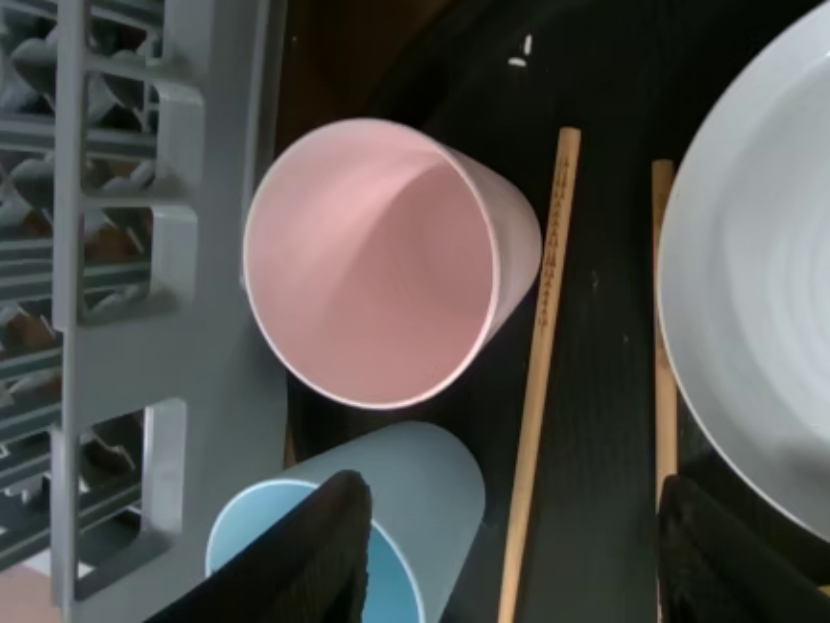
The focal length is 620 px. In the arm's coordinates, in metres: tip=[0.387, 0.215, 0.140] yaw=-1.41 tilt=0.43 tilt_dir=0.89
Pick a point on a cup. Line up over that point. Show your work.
Cup: at (391, 230)
Going straight down, the gripper lands at: (624, 331)
Offset right in the image ≈ -0.080 m
Offset up in the image ≈ 0.036 m
Image right, in the arm's axes = (cos(yaw), sin(yaw)) = (cos(-1.41), sin(-1.41)) = (0.160, -0.987)
Image up, in the arm's axes = (-sin(yaw), cos(yaw)) = (0.987, 0.160)
Move = offset right × image right + offset up × image up = -0.080 × (0.160, -0.987) + 0.036 × (0.987, 0.160) = (0.023, 0.085) m
Target = tip + move = (0.387, 0.215) + (0.023, 0.085) = (0.410, 0.300) m
Length of the move = √(0.023² + 0.085²) = 0.088 m
Lined up before moving (within 0.02 m)? 0.088 ≥ 0.02, so no
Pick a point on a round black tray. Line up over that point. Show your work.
Round black tray: at (648, 10)
Going straight down, the gripper lands at: (624, 331)
Offset right in the image ≈ 0.006 m
Offset up in the image ≈ 0.113 m
Image right, in the arm's axes = (cos(yaw), sin(yaw)) = (cos(-1.41), sin(-1.41)) = (0.160, -0.987)
Image up, in the arm's axes = (-sin(yaw), cos(yaw)) = (0.987, 0.160)
Move = offset right × image right + offset up × image up = 0.006 × (0.160, -0.987) + 0.113 × (0.987, 0.160) = (0.112, 0.012) m
Target = tip + move = (0.387, 0.215) + (0.112, 0.012) = (0.499, 0.227) m
Length of the move = √(0.112² + 0.012²) = 0.113 m
Lined up before moving (within 0.02 m)? 0.113 ≥ 0.02, so no
